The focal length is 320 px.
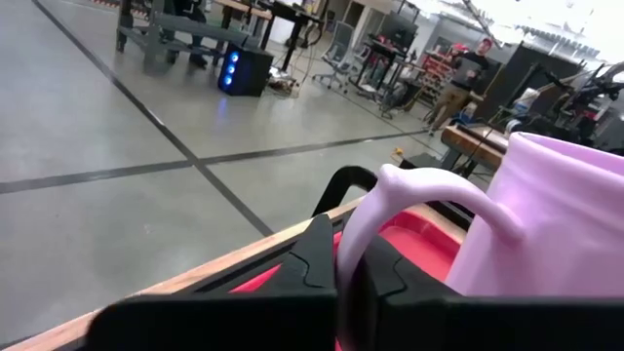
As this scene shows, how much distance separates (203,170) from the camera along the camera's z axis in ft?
6.565

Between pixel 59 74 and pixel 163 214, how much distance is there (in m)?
1.729

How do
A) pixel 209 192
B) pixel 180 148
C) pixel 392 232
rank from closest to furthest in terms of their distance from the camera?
pixel 392 232 < pixel 209 192 < pixel 180 148

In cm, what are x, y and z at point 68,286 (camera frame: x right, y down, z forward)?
(-85.9, 37.6, 109.5)

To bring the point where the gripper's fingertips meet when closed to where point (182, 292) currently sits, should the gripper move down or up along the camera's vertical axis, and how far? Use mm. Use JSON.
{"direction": "down", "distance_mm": 67}

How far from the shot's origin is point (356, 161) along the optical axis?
3061mm

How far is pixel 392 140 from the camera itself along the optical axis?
4072 millimetres

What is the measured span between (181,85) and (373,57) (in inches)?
131.60

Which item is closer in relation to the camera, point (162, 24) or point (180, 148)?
point (180, 148)

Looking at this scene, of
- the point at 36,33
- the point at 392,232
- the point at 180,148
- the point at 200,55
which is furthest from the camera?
the point at 200,55

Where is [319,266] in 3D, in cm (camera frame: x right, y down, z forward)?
(0.1, 1.9, 7.0)

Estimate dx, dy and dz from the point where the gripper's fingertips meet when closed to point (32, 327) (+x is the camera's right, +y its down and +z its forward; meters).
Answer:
(-0.868, 0.433, 0.846)

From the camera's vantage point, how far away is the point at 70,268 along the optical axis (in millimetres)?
1152

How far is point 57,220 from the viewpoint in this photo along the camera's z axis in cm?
130.0

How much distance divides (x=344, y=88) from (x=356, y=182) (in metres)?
5.109

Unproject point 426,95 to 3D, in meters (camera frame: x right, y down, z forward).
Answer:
(1.984, -1.477, 5.553)

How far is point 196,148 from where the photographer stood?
86.34 inches

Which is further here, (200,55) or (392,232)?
(200,55)

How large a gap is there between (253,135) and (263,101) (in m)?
0.927

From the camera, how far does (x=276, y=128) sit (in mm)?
3021

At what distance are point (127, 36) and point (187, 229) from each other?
8.996ft

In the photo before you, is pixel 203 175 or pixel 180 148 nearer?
pixel 203 175

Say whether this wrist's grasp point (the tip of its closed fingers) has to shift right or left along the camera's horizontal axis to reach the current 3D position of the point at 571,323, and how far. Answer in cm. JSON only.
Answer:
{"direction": "right", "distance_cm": 1.9}

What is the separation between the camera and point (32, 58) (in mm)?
2413

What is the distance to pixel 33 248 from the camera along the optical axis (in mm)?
1167

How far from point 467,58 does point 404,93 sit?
104.7 centimetres

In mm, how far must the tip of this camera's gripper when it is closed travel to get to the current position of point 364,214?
31
